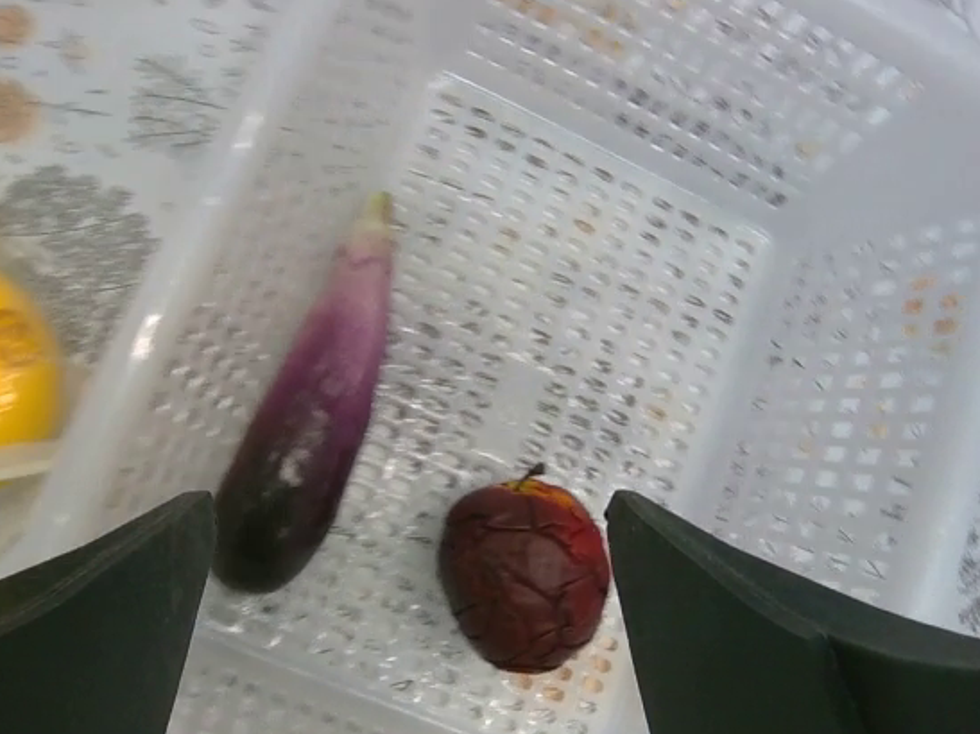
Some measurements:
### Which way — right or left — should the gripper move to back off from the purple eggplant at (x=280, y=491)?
Right.

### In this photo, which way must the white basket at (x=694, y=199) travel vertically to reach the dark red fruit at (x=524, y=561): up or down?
Down.

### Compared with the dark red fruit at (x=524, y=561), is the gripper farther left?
Yes.

